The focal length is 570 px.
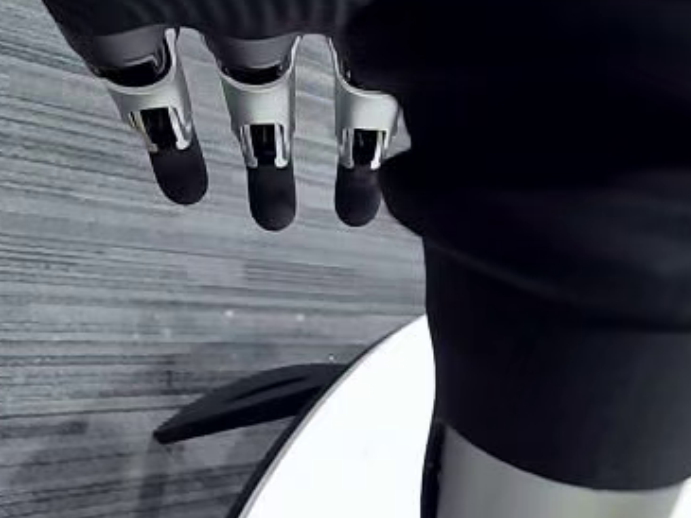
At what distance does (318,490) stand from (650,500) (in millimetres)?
271

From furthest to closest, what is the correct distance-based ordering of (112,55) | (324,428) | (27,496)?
1. (27,496)
2. (324,428)
3. (112,55)

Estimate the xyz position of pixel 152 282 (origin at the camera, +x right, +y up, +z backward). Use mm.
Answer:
(-230, -30, -704)

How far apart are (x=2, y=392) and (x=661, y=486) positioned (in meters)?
0.661

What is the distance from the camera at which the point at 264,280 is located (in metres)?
0.783

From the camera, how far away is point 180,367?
689mm

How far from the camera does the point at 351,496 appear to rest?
0.319 meters

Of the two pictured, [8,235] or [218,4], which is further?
[8,235]

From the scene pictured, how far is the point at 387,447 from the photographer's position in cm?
34.1

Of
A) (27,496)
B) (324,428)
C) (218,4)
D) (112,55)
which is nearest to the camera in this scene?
(218,4)

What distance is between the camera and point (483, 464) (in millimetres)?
72

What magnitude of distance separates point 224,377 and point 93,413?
150mm

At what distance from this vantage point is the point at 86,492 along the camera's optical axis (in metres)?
0.601

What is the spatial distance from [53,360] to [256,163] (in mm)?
537

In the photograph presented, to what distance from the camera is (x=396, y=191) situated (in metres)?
0.070

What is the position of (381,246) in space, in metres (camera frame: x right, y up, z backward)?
(0.058, 0.018, -0.913)

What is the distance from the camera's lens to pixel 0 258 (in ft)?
2.067

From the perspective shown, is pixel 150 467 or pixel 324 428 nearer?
pixel 324 428

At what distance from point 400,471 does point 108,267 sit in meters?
0.473

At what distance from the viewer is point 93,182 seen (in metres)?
0.704

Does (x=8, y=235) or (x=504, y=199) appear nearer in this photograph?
(x=504, y=199)

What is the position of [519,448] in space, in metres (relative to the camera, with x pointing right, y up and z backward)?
(0.021, -0.023, -0.068)
